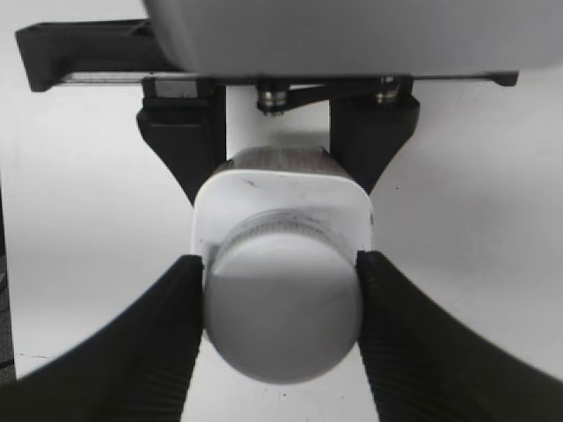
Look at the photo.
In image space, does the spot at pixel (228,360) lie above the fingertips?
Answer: no
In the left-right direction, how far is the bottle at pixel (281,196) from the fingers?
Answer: 0.1 centimetres right
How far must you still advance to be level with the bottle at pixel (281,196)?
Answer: 1.7 centimetres
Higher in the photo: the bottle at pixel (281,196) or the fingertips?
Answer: the bottle at pixel (281,196)
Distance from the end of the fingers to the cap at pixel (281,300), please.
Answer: 1.8 centimetres
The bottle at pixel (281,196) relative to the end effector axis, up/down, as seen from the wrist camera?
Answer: 2.0 centimetres up
